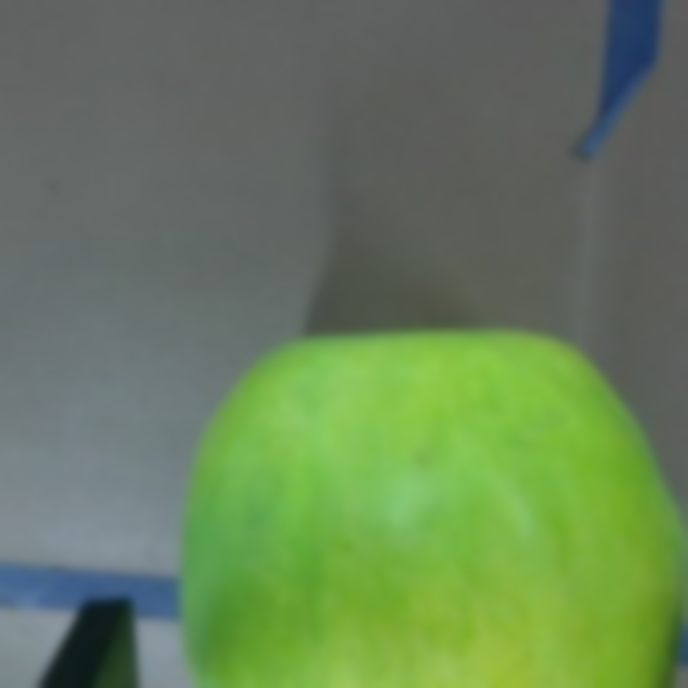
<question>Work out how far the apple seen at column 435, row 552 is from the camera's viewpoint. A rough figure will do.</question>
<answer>It's 5 inches away.</answer>
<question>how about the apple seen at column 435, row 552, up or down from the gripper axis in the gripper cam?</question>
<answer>Up, as the camera sees it.</answer>
